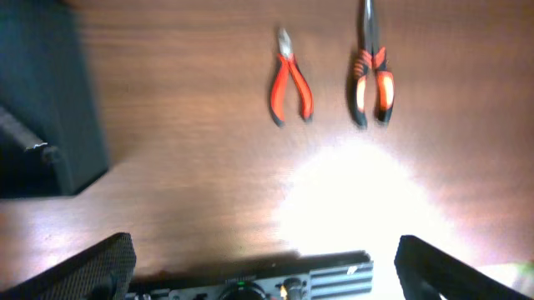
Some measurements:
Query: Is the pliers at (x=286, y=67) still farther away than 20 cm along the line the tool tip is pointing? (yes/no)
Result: Yes.
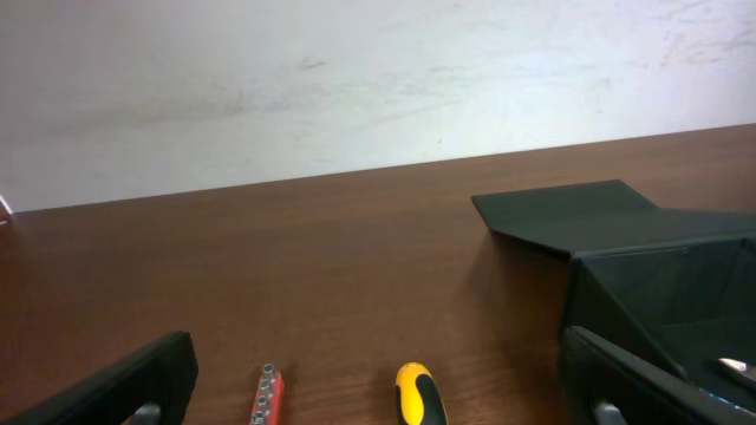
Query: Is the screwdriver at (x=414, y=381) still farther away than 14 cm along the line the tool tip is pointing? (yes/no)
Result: No.
